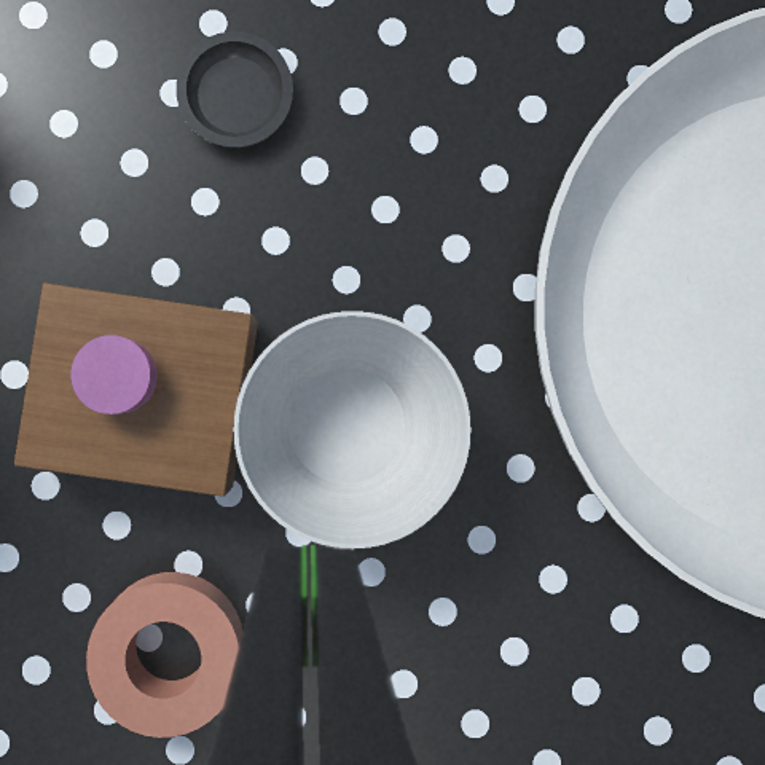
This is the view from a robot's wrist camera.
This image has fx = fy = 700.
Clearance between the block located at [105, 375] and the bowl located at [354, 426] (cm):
0.6
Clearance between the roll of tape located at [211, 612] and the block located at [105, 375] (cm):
4.1
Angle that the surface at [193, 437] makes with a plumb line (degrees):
90
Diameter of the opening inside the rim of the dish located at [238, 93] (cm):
4.3
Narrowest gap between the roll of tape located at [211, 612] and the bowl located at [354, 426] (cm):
5.4
